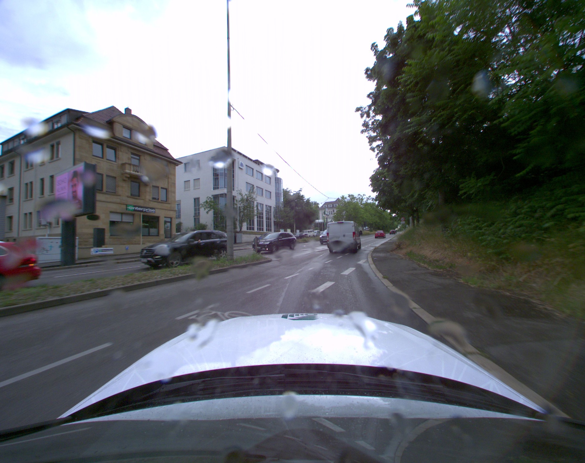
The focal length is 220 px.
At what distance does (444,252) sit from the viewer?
8.75 m

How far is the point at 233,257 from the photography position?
418 inches

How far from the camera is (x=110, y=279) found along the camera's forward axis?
6.65 meters

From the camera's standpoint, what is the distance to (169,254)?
1004cm

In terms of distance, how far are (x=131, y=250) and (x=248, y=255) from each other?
16.0m

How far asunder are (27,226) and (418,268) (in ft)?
124

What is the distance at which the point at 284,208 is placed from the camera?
53.6m

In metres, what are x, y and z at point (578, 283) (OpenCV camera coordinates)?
(4.66, 0.88, 3.62)

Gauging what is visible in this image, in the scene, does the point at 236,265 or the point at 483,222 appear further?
the point at 236,265

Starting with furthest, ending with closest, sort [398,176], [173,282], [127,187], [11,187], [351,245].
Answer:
[11,187]
[127,187]
[351,245]
[398,176]
[173,282]

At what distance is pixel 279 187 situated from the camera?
56270 millimetres

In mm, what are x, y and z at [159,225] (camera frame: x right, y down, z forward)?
(-16863, -508, 26857)

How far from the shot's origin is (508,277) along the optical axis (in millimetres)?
5178

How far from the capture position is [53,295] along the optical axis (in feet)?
16.6

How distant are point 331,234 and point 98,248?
19.4m

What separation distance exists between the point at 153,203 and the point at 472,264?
30156 mm

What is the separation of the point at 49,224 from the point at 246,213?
885 inches

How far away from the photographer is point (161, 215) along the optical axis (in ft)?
88.8

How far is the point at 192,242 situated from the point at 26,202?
27480 millimetres

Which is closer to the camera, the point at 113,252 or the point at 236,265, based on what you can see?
the point at 236,265

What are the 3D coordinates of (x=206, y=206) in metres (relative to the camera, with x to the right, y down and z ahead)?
(-14.39, -3.66, 35.03)

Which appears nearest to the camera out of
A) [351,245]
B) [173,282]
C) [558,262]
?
[558,262]

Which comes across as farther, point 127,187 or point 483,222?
point 127,187
